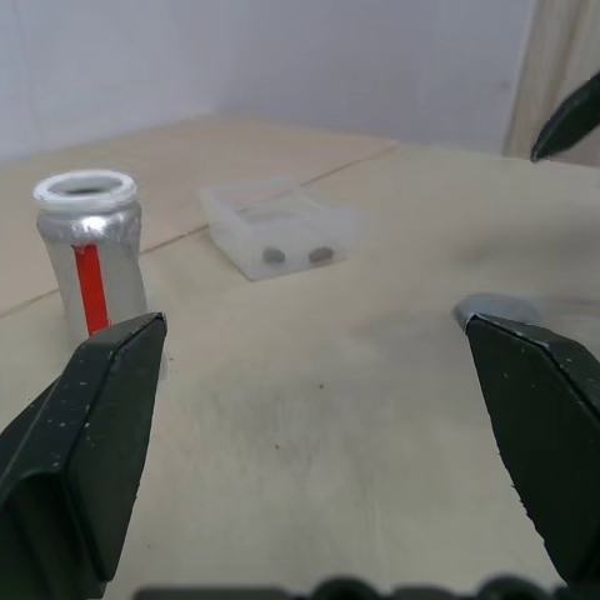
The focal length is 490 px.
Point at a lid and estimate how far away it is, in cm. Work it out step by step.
Position in the image: (76, 190)
Edge pixels: (34, 191), (135, 191)
Span in the image = 135 - 34 = 101 px
Physical span ~ 4.5 cm
Distance = focal length * physical span / span in the image = 490 * 4.5 / 101 = 21.8 cm
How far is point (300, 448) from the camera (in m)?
0.228
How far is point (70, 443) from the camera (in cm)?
6.0
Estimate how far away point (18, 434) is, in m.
0.063
